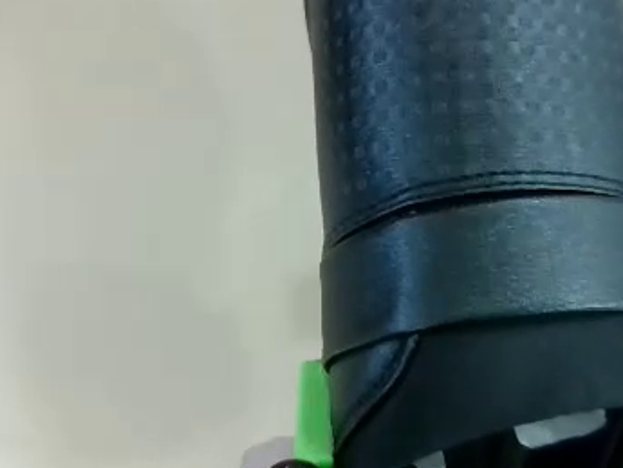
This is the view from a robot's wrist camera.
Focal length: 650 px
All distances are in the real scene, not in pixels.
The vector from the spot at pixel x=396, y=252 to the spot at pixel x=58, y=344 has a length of 29 cm.
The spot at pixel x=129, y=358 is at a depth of 34 cm.
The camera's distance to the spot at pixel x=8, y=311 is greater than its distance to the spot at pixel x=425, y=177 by 24 cm.
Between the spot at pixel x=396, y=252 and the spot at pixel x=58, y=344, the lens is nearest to the spot at pixel x=396, y=252.
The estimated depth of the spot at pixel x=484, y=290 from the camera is 9 cm.
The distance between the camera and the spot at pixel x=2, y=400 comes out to 35 cm.
